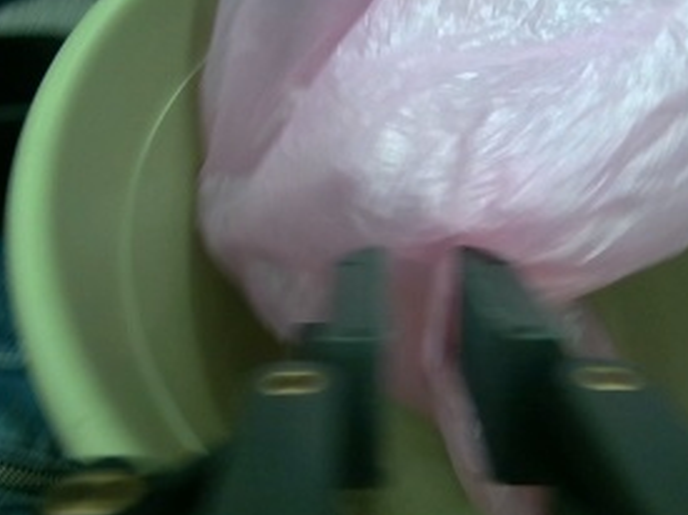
Going straight from the bin at (81, 238) to the point at (679, 141) covers 12.1cm.
Going straight from the bag at (546, 103) to the point at (489, 21) covers 2.6cm.
Going straight from the point at (341, 106) to the point at (369, 266) covers 4.0cm.
Going straight from the point at (611, 48) to the point at (596, 101) covers 1.2cm.
The bag at (546, 103) sits 9.8cm from the camera.
The picture puts the bin at (81, 238) at a depth of 12.0cm.
From the lens, the point at (611, 48) is about 10.0cm away.
From the lens, the point at (536, 33) is about 10.8cm away.
